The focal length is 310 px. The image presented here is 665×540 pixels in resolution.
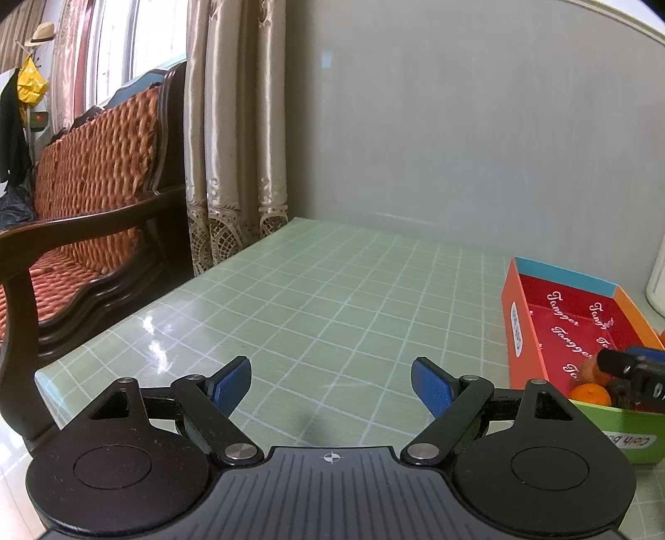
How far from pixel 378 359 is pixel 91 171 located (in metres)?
1.037

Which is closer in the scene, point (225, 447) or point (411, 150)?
point (225, 447)

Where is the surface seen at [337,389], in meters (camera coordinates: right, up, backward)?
(0.004, -0.075, -0.220)

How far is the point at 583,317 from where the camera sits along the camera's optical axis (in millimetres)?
303

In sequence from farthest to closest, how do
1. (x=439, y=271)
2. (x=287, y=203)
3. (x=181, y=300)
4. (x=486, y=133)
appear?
(x=287, y=203)
(x=486, y=133)
(x=439, y=271)
(x=181, y=300)

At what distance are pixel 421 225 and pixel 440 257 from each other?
0.443ft

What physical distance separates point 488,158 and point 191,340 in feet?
1.725

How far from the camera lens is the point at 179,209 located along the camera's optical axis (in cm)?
61.5

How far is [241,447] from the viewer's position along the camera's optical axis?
0.062 metres

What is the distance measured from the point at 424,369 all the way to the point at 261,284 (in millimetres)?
269

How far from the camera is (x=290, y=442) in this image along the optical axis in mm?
177

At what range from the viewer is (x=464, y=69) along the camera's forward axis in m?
0.406

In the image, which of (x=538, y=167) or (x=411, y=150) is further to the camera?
(x=411, y=150)

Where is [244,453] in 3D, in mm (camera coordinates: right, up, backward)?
(-19, -37, -59)

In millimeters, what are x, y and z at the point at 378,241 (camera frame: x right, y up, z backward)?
(77, 76, -507)

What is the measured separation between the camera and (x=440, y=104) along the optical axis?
45.6 cm

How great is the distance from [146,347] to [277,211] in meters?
0.429

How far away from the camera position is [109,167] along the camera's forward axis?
2.159ft

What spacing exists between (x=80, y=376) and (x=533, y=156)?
680 millimetres

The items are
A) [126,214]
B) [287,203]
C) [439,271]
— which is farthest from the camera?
[287,203]

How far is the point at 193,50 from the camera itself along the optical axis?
1.391 ft

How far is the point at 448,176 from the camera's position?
0.507 meters
